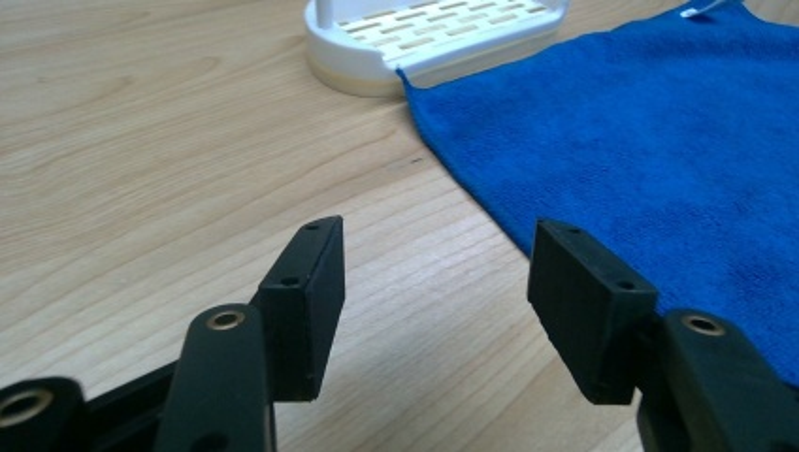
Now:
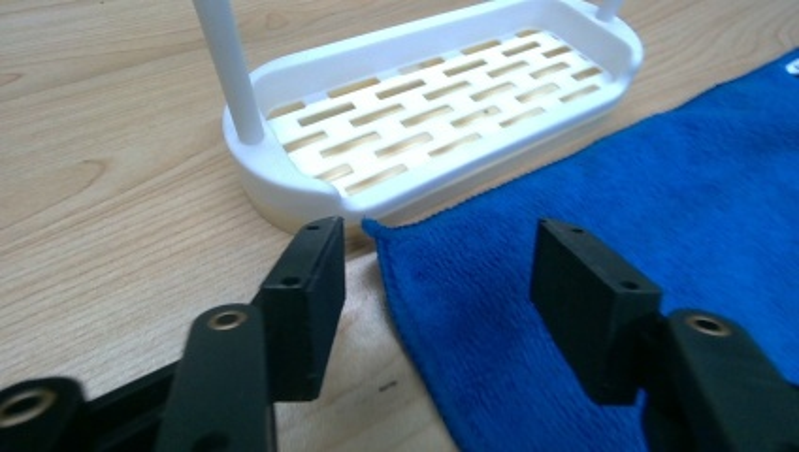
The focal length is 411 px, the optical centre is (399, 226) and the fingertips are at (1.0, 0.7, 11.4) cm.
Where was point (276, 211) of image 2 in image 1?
[336, 72]
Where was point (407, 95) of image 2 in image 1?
[429, 7]
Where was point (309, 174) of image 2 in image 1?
[363, 42]
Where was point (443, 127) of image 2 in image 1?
[454, 22]
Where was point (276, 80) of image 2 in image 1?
out of view
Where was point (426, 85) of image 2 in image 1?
[439, 3]
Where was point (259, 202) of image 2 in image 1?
[324, 68]
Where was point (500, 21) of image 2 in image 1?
out of view
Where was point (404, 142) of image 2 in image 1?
[430, 28]
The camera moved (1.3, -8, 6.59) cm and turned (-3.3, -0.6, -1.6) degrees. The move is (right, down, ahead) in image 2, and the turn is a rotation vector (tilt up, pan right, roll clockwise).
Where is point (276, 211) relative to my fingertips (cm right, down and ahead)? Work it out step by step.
Match in image 1: (336, 72)
Lens distortion: small
Without the rotation = (336, 72) rotated by (3.3, 0.6, 1.6) degrees = (344, 43)
Parallax in y = 43 - 211 = -168 px
Pixels from centre = 43 - 226 = -183 px
Depth = (focal length * move down - pixels from centre * move ahead) / parallax = (411 * (-8) - (-183) * 6.59) / (-168) = (-3288 - (-1205.97)) / (-168) = -2082.03 / (-168) = 12.4 cm
Right of the camera = (x - centre x) * depth / focal length = (276 - 399) * 12.4 / 411 = -3.7 cm
Down from the camera = (y - centre y) * depth / focal length = (211 - 226) * 12.4 / 411 = -0.5 cm
From the fingertips = (right, down, depth) - fingertips = (-3.7, -0.5, 12.4) - (1.0, 0.7, 11.4) = (-4.7, -1.2, 1.0) cm
Between the fingers? maybe
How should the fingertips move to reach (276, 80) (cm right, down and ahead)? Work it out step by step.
Match in image 1: out of view, so can't triangulate
Depth ~ 14.1 cm
Right of the camera = (x - centre x) * depth / focal length = (276 - 399) * 14.1 / 411 = -4.2 cm
Down from the camera = (y - centre y) * depth / focal length = (80 - 226) * 14.1 / 411 = -5.0 cm
From the fingertips = (right, down, depth) - fingertips = (-4.2, -5.0, 14.1) - (1.0, 0.7, 11.4) = (-5.2, -5.7, 2.7) cm
Between the fingers? no
